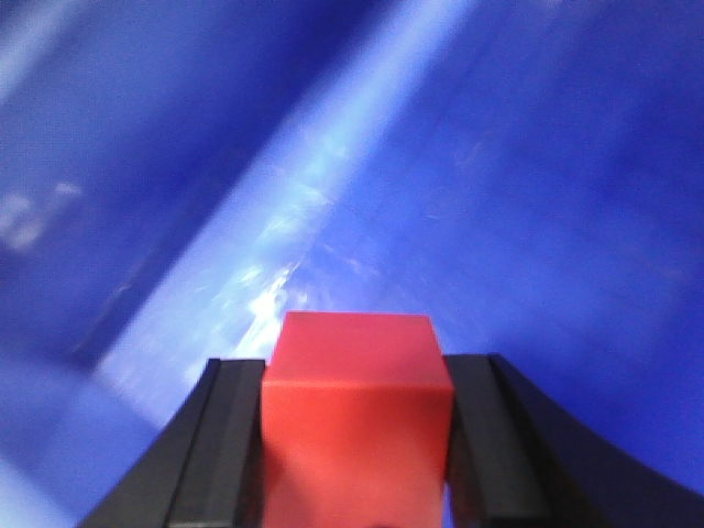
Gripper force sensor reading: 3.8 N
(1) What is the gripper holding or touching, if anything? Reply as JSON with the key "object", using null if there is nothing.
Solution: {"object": "red block"}
(2) What distance separates the spot at column 415, row 477 from the camera? Use metres.
Solution: 0.103 meters
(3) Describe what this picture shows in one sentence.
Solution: A red block sits between the black jaws of a gripper, in front of a shiny blue surface with bright reflections.
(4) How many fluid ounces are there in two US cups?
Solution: There are 16 US fluid ounces in two US cups.
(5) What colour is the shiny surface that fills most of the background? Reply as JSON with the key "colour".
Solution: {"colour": "blue"}
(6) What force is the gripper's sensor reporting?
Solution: The sensor is reporting a force of 3.8 N.
(7) Give me the range from the camera to the red cube near column 358, row 408. Use metres.
Solution: 0.097 meters
